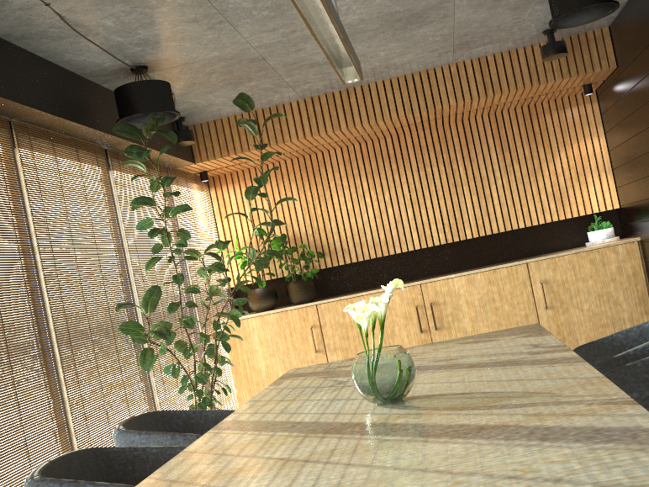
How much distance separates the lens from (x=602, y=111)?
8685 mm

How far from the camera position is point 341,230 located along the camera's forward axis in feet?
30.4

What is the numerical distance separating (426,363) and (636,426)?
219 centimetres

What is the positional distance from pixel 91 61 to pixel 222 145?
8.83ft

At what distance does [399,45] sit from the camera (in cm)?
692

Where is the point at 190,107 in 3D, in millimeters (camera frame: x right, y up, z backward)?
(-1356, 1378, -7642)

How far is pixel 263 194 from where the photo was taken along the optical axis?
6822mm

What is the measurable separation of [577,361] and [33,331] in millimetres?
3514

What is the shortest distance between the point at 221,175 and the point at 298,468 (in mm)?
7309

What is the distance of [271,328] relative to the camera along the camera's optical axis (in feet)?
28.8

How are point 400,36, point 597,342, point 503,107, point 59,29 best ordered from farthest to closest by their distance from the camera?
1. point 503,107
2. point 400,36
3. point 59,29
4. point 597,342

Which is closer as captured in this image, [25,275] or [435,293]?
[25,275]

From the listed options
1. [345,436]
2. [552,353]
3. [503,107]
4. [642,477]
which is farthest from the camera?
[503,107]

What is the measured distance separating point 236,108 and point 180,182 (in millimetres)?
1143

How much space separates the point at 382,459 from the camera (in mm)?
2406

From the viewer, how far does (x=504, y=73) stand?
316 inches

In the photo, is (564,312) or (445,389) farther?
(564,312)

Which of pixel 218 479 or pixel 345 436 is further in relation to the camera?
pixel 345 436

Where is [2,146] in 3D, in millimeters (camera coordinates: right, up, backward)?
(-2184, 656, -5164)

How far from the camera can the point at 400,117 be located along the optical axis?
26.4 feet

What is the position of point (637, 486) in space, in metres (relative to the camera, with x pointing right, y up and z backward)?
(0.73, -0.56, -1.70)

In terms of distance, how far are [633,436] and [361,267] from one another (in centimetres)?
737

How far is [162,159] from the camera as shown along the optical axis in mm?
7814
